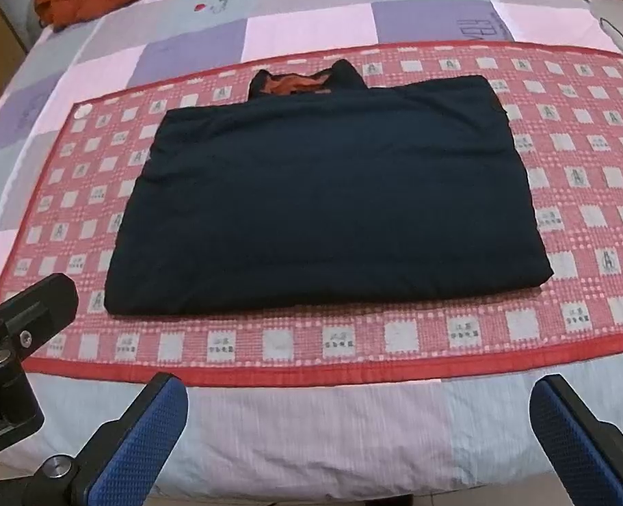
1. Determine whether the spot at pixel (399, 457) is positioned at a distance of less than 30 cm from the camera. Return a boolean.
False
2. Identify whichever of the spot at pixel (452, 422) and the spot at pixel (143, 253) lies farther from the camera.
The spot at pixel (143, 253)
3. Can you tell how far the spot at pixel (360, 409) is from the camera?
Approx. 50.4 cm
4. I want to know how far the spot at pixel (572, 329) is from the camera.
Approx. 48.4 cm
5. Estimate depth: the spot at pixel (282, 310).
Approx. 58.4 cm
6. How far from the spot at pixel (360, 409) is the spot at pixel (452, 422)?
Approx. 11.8 cm
7. Where along the depth axis is the spot at pixel (461, 416), counting from the camera?
Approx. 47.4 cm
